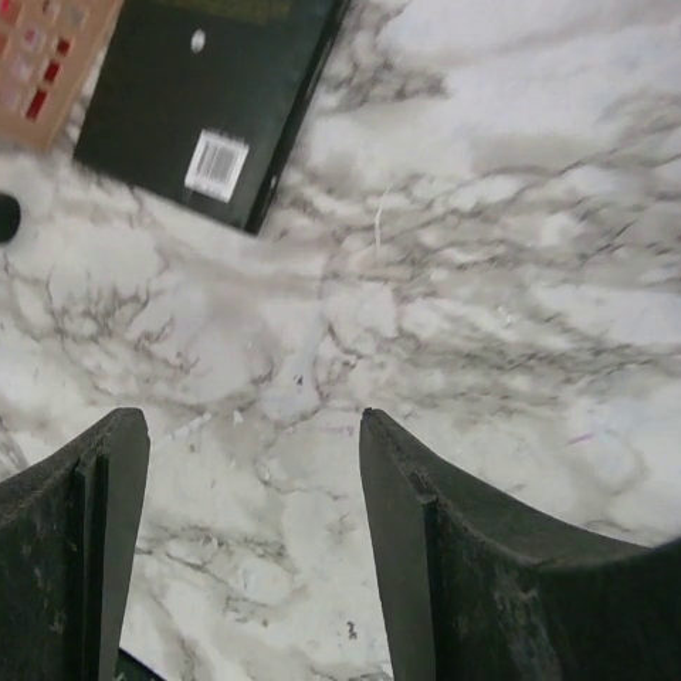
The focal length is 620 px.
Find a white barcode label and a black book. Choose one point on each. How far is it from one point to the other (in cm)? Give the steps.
White barcode label: at (222, 152), depth ≈ 35.6 cm
Black book: at (213, 64), depth ≈ 36.0 cm
Difference across the image ≈ 5.4 cm
Depth difference = 36.0 − 35.6 = 0.4 cm
Total distance = √(difference across the image² + depth difference²) = √(5.4² + 0.4²) = 5.4 cm
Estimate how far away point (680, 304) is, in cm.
26.2
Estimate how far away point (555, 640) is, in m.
0.05
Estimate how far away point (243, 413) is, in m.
0.36
